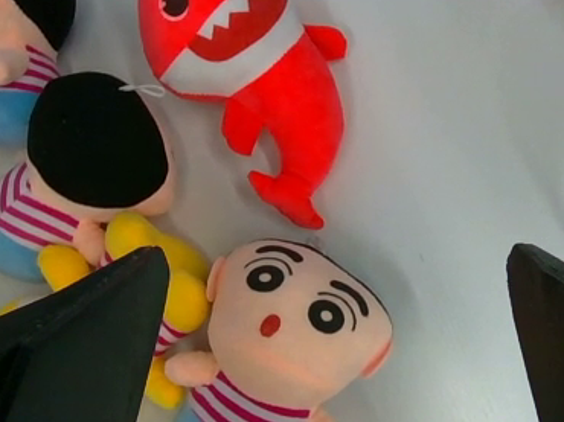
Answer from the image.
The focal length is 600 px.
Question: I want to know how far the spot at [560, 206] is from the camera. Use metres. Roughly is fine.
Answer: 0.42

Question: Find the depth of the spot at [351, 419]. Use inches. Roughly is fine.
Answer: 17

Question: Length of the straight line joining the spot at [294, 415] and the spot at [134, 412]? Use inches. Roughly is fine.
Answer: 11

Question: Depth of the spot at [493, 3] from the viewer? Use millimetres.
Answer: 461

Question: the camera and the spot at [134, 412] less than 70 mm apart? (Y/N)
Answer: N

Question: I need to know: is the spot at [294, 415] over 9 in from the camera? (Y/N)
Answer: Y

